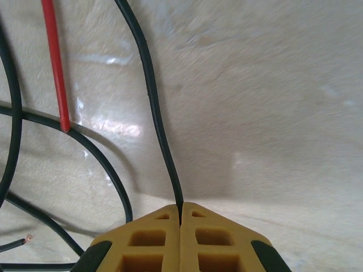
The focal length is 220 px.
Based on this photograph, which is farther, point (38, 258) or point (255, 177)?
point (38, 258)

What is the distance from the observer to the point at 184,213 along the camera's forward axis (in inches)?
3.23

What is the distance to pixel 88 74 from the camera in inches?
3.21

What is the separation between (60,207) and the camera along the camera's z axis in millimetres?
113

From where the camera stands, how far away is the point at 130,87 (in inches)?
3.24

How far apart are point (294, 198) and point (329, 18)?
0.231ft

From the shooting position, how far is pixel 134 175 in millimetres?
100

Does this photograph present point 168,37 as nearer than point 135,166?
Yes

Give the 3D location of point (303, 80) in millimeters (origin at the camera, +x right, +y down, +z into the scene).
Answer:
(42, -18, 76)

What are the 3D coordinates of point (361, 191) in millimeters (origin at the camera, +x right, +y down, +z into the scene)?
(76, 24, 93)

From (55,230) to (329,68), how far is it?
14.3cm

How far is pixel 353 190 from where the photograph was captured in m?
0.09

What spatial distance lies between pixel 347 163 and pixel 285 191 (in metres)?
0.03

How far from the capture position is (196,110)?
0.08 meters

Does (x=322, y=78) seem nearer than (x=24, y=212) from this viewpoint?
Yes

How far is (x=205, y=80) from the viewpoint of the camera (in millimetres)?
79

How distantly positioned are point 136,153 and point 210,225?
4.2 centimetres
